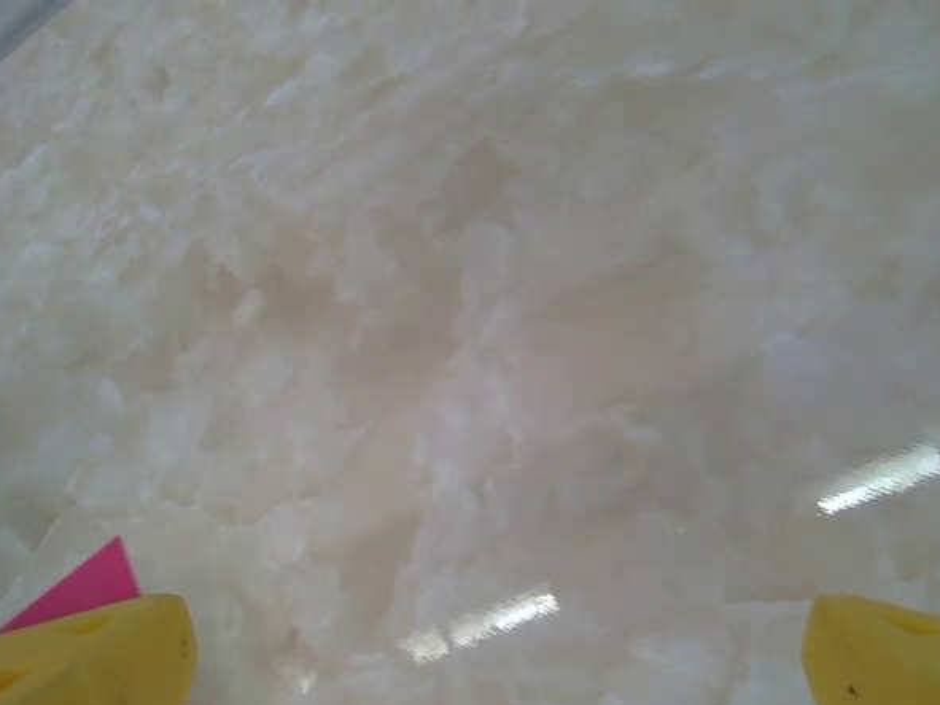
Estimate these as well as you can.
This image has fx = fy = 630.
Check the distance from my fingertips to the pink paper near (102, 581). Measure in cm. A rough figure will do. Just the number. 23
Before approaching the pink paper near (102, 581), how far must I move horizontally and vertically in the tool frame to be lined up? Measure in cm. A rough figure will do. left: 16, down: 11
